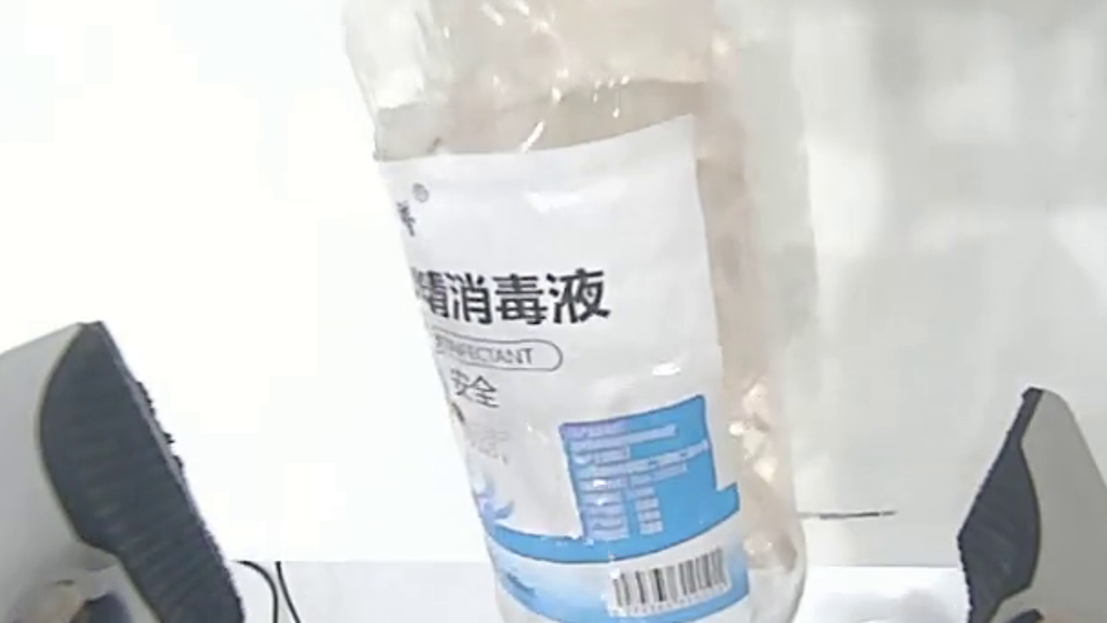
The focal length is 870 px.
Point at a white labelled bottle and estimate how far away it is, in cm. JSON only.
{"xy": [539, 55], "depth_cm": 12.1}
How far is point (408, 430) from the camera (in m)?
0.23
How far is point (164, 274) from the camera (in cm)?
22.3
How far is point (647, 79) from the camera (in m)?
0.12
